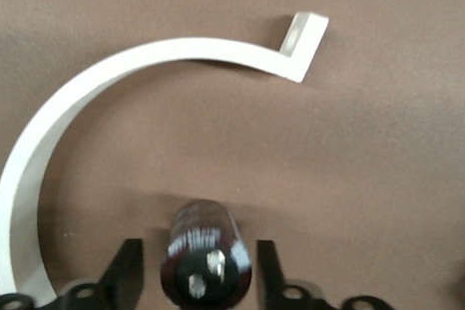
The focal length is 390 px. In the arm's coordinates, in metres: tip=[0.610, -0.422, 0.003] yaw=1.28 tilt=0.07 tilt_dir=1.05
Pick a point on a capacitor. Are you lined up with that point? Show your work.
Capacitor: pixel (205, 256)
Going straight down, the gripper lands at: (198, 274)
Gap right in the image: about 0.002 m
Gap up in the image: about 0.026 m
Image right, in the arm's axes = (cos(yaw), sin(yaw)) = (cos(1.28), sin(1.28)) = (0.287, 0.958)
Image up, in the arm's axes = (-sin(yaw), cos(yaw)) = (-0.958, 0.287)
Move = gap right * image right + gap up * image up = 0.002 * (0.287, 0.958) + 0.026 * (-0.958, 0.287) = (-0.024, 0.009) m
Goal = tip + move = (0.610, -0.422) + (-0.024, 0.009) = (0.586, -0.413) m
Length of the move = sqrt((-0.024)^2 + 0.009^2) = 0.026 m
Lined up (within 0.02 m)? 0.026 >= 0.02, so no
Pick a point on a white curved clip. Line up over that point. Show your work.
White curved clip: pixel (86, 87)
Going straight down, the gripper lands at: (198, 274)
Gap right in the image: about -0.037 m
Gap up in the image: about 0.081 m
Image right, in the arm's axes = (cos(yaw), sin(yaw)) = (cos(1.28), sin(1.28)) = (0.287, 0.958)
Image up, in the arm's axes = (-sin(yaw), cos(yaw)) = (-0.958, 0.287)
Move = gap right * image right + gap up * image up = -0.037 * (0.287, 0.958) + 0.081 * (-0.958, 0.287) = (-0.088, -0.012) m
Goal = tip + move = (0.610, -0.422) + (-0.088, -0.012) = (0.522, -0.434) m
Length of the move = sqrt((-0.088)^2 + (-0.012)^2) = 0.089 m
Lined up already (within 0.02 m)? 0.089 >= 0.02, so no
